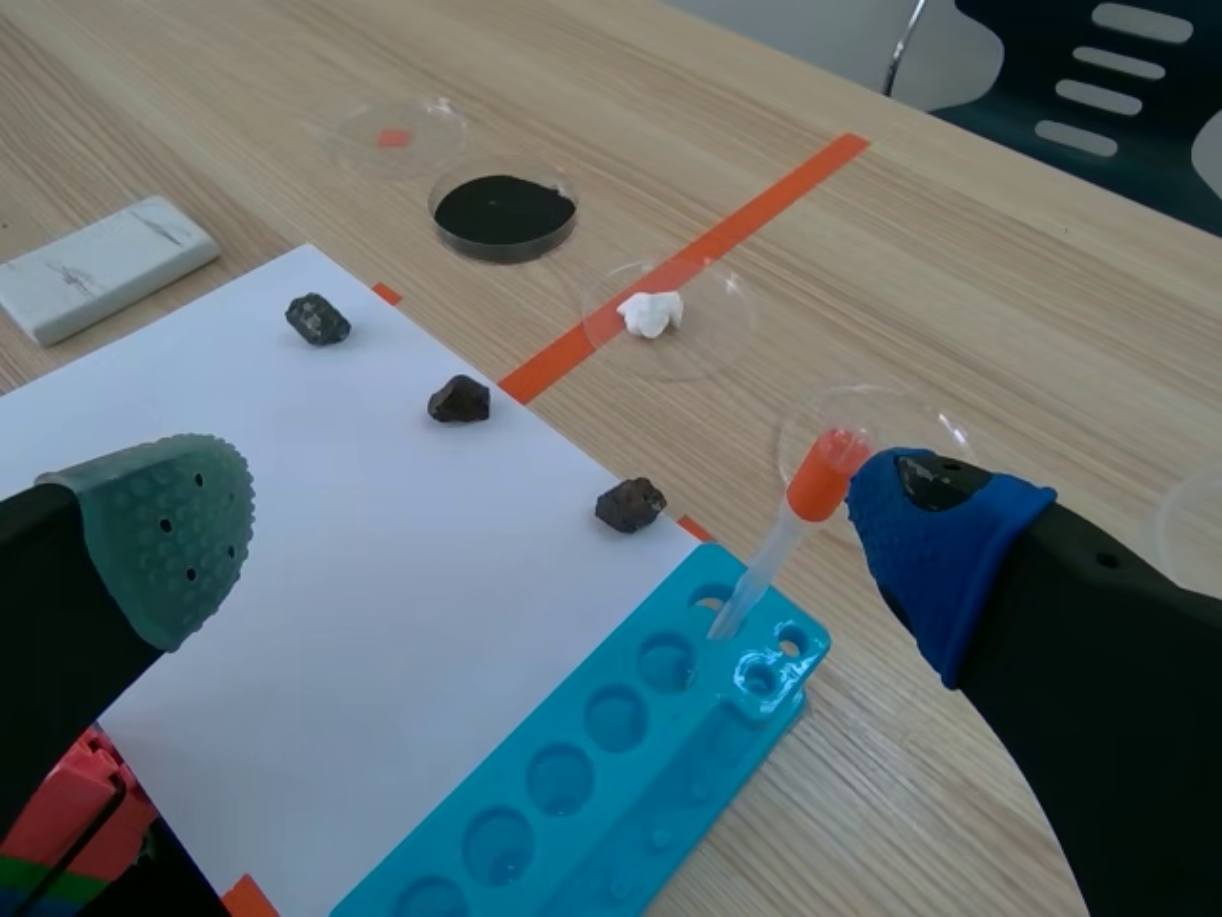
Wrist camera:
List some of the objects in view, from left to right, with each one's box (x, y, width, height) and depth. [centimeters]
1. white paper sheet: [0, 246, 695, 671], 31.0 cm
2. dark rock: [286, 292, 65, 54], 37.2 cm
3. petri dish: [332, 97, 134, 83], 49.7 cm
4. blue plastic tube rack: [332, 544, 497, 373], 25.3 cm
5. dark rock: [428, 374, 63, 48], 35.1 cm
6. petri dish: [428, 157, 151, 107], 45.4 cm
7. petri dish: [582, 258, 174, 122], 40.8 cm
8. dark rock: [596, 478, 70, 55], 31.5 cm
9. crumpled white tissue: [617, 292, 67, 46], 38.9 cm
10. petri dish: [777, 384, 199, 162], 37.2 cm
11. dark plastic chair: [934, 0, 288, 235], 88.4 cm

